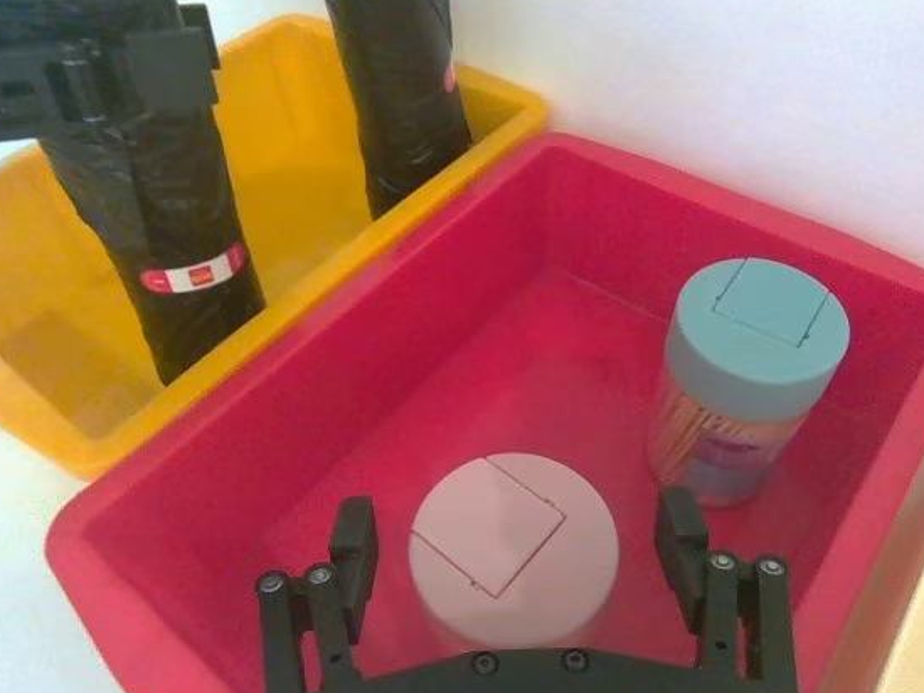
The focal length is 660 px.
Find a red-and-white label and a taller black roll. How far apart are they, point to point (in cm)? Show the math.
Red-and-white label: at (196, 278), depth ≈ 22.9 cm
Taller black roll: at (394, 27), depth ≈ 23.9 cm
Gap across the image ≈ 11.5 cm
Depth gap = 23.9 − 22.9 = 1.0 cm
Distance = √(gap across the image² + depth gap²) = √(11.5² + 1.0²) = 11.5 cm
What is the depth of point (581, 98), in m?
0.294
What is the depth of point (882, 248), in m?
0.252
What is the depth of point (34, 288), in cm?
30.9
